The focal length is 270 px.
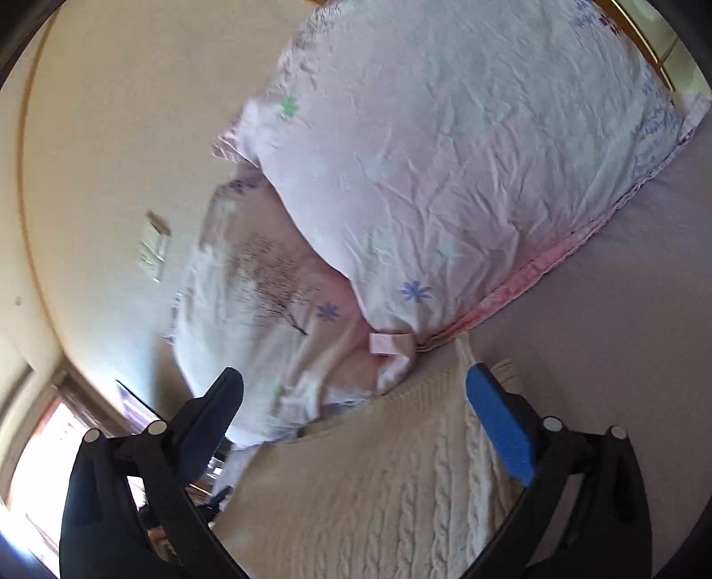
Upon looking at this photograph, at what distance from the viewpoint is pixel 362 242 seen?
21.8 cm

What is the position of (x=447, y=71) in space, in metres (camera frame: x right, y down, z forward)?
(0.057, -0.136, 0.125)

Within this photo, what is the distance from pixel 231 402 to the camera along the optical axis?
0.310 ft

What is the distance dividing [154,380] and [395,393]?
3.679ft

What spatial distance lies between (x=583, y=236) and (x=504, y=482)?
0.174m

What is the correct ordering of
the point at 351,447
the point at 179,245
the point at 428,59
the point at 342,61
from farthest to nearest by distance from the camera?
the point at 179,245
the point at 351,447
the point at 342,61
the point at 428,59

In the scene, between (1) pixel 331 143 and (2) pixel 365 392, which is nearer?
(1) pixel 331 143

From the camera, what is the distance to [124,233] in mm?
491

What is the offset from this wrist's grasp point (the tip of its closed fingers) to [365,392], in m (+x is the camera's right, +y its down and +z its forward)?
(0.010, 0.076, 0.161)

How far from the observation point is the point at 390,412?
244mm

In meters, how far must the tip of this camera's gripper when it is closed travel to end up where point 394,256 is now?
0.108

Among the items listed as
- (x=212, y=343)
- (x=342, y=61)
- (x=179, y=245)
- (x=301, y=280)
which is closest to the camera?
(x=342, y=61)

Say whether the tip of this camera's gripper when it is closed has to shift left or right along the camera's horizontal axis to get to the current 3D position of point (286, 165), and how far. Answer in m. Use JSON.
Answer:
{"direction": "left", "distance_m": 0.065}

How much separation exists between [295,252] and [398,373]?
6.88 inches

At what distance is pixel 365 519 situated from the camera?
152mm

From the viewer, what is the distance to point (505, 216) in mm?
161

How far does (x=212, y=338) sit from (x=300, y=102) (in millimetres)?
340

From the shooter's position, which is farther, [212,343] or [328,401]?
[212,343]

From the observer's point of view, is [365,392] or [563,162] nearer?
[563,162]

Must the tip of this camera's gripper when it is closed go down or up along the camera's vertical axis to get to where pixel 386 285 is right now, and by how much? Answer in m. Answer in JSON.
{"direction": "up", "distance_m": 0.040}

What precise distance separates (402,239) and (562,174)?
127 mm

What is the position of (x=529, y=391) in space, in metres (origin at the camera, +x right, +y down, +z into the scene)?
(0.102, 0.059, 0.130)

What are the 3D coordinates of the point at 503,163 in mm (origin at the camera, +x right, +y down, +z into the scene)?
(93, -80, 142)

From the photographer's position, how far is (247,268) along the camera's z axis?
0.316 metres

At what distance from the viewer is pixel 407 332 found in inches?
10.12

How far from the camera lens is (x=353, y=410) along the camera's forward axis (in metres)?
0.305

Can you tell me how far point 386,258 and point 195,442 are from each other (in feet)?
0.604
